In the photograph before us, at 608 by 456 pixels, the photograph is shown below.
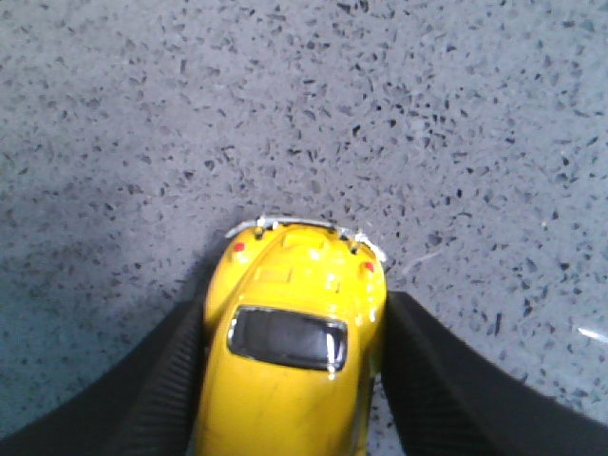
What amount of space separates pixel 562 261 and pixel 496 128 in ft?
0.133

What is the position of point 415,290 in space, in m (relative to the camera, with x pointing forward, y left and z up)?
(0.134, -0.032, -0.024)

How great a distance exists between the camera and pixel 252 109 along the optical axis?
134mm

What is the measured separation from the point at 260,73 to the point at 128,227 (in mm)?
62

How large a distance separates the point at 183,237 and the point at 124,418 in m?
0.077

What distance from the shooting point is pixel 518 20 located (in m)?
0.120

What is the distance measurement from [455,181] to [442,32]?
0.040 metres

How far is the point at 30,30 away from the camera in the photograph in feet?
0.459

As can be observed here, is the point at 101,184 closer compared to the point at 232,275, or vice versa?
the point at 232,275

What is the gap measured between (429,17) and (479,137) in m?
0.034

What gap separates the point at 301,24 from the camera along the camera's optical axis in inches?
5.05

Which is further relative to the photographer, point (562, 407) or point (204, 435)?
point (204, 435)

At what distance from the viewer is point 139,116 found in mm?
139

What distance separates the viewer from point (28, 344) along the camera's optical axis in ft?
0.511

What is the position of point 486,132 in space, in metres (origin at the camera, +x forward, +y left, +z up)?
(0.125, -0.049, 0.020)

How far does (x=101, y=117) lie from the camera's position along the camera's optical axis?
14.1 cm

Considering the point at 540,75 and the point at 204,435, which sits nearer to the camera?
the point at 204,435

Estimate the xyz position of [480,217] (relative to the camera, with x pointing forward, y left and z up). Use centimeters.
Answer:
(12.9, -4.8, -0.3)

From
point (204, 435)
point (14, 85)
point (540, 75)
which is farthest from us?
point (14, 85)

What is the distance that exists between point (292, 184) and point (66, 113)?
0.237ft

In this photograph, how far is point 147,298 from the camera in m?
0.147

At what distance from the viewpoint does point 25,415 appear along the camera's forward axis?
160mm

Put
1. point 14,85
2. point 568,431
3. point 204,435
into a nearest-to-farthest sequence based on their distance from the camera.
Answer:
point 568,431 < point 204,435 < point 14,85
